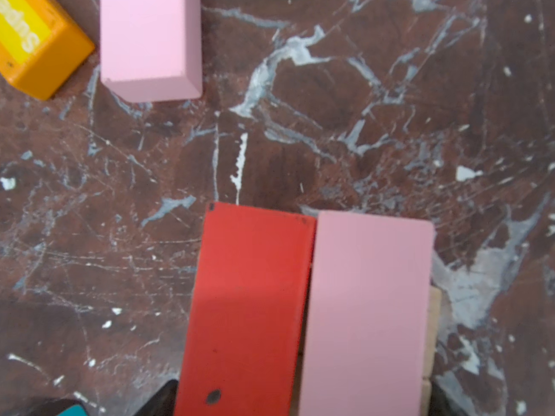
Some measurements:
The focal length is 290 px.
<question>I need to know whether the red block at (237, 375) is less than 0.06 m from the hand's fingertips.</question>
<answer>yes</answer>
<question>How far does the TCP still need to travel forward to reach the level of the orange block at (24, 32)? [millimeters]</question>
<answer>It's 55 mm.</answer>
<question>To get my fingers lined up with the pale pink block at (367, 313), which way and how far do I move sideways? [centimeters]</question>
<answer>1.9 cm right, roughly.</answer>
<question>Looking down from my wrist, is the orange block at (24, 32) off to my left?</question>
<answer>yes</answer>
